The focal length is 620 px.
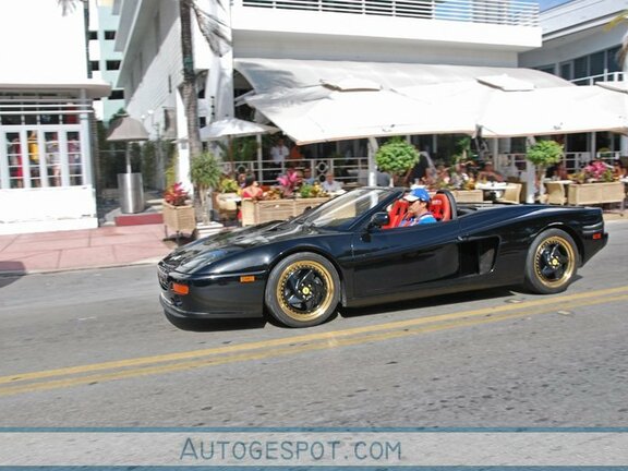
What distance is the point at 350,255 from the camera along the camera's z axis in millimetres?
5630

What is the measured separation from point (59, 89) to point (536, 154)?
1133 centimetres

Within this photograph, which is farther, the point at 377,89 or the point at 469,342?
the point at 377,89

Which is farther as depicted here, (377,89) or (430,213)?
(377,89)

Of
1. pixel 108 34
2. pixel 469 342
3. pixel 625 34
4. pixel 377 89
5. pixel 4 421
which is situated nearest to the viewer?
pixel 4 421

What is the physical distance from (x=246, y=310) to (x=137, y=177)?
1181 cm

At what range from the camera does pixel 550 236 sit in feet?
21.4

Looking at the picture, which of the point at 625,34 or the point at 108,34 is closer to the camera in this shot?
the point at 625,34

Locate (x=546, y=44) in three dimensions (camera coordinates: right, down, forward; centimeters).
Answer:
(900, -740, 2400)

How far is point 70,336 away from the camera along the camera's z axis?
5.81 m

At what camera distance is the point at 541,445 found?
3295mm

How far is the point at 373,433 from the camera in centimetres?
347

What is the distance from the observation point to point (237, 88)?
18.8 meters

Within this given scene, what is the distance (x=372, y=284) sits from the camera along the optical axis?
5693mm

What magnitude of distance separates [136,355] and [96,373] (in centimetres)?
43

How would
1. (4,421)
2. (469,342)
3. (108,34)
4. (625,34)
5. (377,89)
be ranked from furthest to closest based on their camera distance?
(108,34), (625,34), (377,89), (469,342), (4,421)

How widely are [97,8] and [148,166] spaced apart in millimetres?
36844

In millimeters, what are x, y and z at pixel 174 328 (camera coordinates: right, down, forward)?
(-1307, 876, 5820)

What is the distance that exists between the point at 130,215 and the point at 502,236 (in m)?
11.3

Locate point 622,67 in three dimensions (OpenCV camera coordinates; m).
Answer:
(10.65, -5.82, 21.46)

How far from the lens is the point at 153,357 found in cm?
497

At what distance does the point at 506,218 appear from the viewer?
6.29 m

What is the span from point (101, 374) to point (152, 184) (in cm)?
2310
